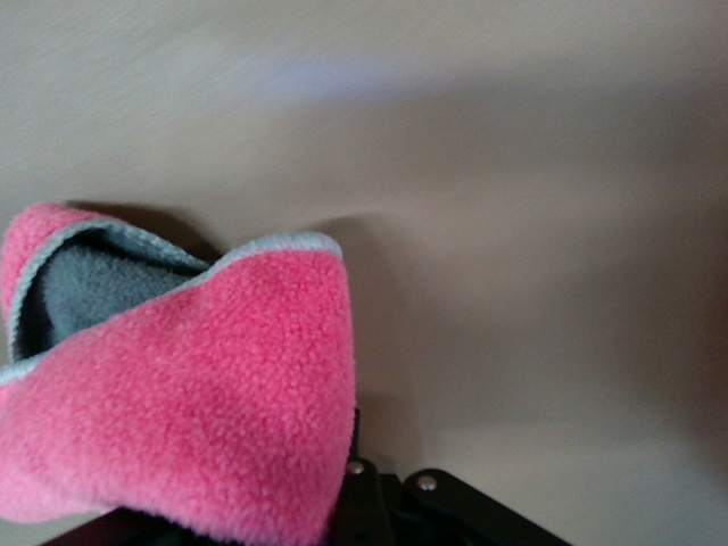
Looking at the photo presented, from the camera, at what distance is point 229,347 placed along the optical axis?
10.4 centimetres

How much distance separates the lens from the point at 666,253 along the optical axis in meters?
0.139

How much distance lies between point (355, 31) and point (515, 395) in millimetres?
132

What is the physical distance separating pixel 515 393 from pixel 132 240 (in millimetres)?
140

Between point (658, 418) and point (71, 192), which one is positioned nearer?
point (71, 192)

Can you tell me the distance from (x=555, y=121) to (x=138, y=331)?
0.416ft

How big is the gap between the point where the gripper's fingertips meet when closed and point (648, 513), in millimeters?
135

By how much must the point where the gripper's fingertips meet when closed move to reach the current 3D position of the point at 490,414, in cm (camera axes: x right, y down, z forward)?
(5.8, -0.7, 0.2)

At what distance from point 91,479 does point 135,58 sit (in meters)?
0.110

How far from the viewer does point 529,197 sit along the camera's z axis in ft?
0.440

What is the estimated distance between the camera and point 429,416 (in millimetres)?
167

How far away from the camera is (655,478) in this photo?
174 millimetres

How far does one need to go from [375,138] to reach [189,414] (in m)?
0.089

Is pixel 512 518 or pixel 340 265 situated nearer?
pixel 512 518

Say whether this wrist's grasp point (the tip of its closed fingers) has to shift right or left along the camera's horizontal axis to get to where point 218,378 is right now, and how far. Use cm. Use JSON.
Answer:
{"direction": "left", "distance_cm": 2.3}

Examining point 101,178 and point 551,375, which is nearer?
point 101,178

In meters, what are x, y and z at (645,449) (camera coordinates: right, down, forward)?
(0.108, 0.068, 0.169)

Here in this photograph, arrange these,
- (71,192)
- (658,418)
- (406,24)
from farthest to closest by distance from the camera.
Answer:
(658,418), (71,192), (406,24)

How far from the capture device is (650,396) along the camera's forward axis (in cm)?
15.9

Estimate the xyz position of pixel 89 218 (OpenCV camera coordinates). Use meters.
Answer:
(-0.082, -0.017, 0.130)

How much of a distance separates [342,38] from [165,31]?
0.049 meters

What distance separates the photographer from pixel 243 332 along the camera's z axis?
10.7 cm

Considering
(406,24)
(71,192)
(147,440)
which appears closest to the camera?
(147,440)

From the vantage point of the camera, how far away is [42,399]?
0.103m

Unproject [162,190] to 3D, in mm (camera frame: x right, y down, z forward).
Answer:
(-65, -27, 138)

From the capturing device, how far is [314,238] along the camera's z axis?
12.8 centimetres

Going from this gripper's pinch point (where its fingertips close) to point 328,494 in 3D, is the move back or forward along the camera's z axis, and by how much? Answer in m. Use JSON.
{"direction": "back", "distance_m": 0.068}
